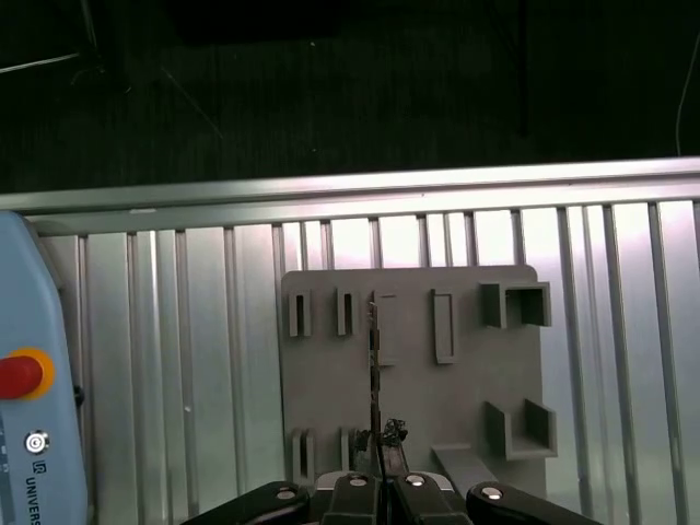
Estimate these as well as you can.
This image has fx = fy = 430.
At what distance from the camera does the red button located at (20, 375) appear? 11.4 inches
Can you measure the grey fixture plate located at (459, 415) to the red button located at (20, 375)? 12.6 inches
How far is the point at (494, 140) beyond the grey fixture plate located at (459, 415) as seen from the camera? 33.9 inches
What's the distance to the point at (510, 190) from the camera position? 14.2 inches
Range to the point at (112, 475)? 13.5 inches
Measure how far the point at (221, 400) and the point at (494, 140) are from each other. 43.2 inches
